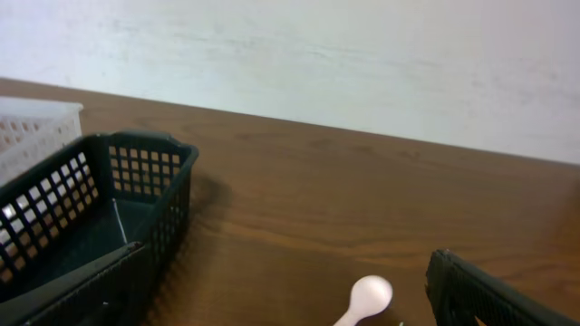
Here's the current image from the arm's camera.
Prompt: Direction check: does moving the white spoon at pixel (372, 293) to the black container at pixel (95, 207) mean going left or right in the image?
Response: left

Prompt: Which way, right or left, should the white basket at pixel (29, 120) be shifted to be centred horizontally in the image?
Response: right

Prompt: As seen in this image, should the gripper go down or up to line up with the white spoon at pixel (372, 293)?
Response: down

